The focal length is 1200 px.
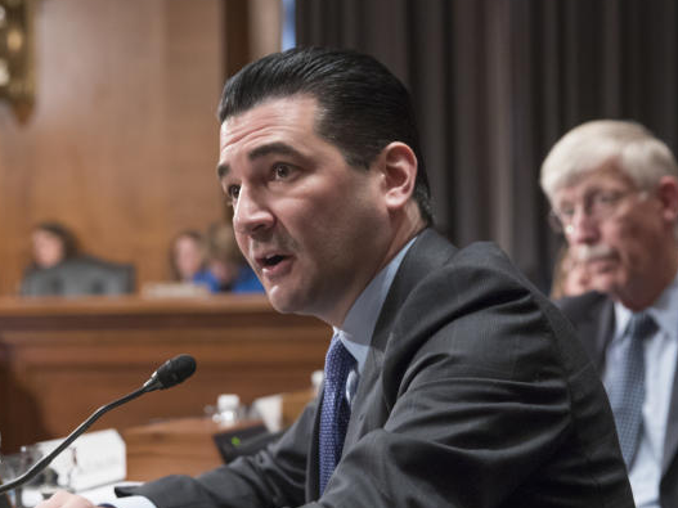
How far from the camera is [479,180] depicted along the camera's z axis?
7829 millimetres

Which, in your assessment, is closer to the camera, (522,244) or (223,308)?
(223,308)

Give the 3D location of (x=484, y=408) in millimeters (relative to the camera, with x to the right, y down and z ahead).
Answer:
(145, 154, 1206)

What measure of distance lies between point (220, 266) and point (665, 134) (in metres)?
2.85

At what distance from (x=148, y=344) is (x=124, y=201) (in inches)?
141

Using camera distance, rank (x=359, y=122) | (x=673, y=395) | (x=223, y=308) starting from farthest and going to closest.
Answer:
1. (x=223, y=308)
2. (x=673, y=395)
3. (x=359, y=122)

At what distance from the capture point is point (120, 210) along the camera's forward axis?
8.45 m

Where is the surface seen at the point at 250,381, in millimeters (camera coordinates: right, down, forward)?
(-361, 519, 4869)

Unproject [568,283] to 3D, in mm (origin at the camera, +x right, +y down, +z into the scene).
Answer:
(661, 86, 3517)

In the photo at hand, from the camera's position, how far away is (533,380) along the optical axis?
4.17ft

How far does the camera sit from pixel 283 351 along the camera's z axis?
16.0ft

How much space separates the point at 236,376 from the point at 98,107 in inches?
163

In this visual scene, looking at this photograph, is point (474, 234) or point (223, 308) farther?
point (474, 234)

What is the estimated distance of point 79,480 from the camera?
86.4 inches

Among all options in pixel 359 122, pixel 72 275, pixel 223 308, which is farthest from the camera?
pixel 72 275

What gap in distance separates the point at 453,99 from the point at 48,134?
9.60 feet

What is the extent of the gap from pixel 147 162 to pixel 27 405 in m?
3.57

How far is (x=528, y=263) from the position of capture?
7.63 m

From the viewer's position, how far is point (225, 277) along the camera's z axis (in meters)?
7.00

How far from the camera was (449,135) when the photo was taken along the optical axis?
784 cm

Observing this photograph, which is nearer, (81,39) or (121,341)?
(121,341)

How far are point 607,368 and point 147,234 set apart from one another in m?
6.05

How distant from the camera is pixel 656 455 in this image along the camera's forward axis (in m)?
2.55
